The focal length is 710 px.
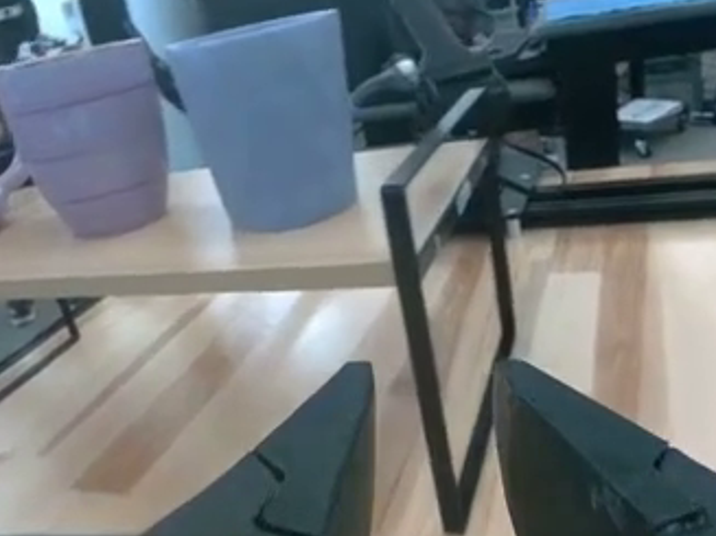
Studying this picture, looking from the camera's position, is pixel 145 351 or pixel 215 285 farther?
pixel 145 351

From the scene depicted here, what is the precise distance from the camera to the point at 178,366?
573 mm

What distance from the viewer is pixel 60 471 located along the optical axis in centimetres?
46.8

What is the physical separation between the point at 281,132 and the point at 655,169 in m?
0.578

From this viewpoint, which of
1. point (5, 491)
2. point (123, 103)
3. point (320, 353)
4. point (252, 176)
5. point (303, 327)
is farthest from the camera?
point (303, 327)

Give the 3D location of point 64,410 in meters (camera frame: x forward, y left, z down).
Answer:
(0.541, 0.224, 0.108)

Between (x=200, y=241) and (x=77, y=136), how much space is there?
0.090m

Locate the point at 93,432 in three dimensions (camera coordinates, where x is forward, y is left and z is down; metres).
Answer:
(0.506, 0.189, 0.117)

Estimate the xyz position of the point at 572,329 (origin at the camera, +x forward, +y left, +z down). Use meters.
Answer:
(0.511, -0.155, 0.044)

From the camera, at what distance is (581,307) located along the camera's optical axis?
0.536 m

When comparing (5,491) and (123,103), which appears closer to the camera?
(123,103)

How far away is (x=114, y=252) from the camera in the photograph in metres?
0.394

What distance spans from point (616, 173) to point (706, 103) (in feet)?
10.940

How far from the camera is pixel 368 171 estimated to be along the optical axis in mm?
445

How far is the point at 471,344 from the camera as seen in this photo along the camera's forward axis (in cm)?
51.8

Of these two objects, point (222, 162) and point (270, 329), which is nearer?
point (222, 162)

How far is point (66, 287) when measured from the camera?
375 millimetres

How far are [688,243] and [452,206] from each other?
0.335m

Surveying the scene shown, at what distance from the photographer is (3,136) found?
0.495m

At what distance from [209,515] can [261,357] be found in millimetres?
502

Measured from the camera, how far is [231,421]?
48.3 centimetres

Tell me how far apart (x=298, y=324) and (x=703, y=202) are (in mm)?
387

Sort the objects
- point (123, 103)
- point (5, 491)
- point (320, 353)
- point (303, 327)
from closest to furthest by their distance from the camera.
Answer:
point (123, 103)
point (5, 491)
point (320, 353)
point (303, 327)
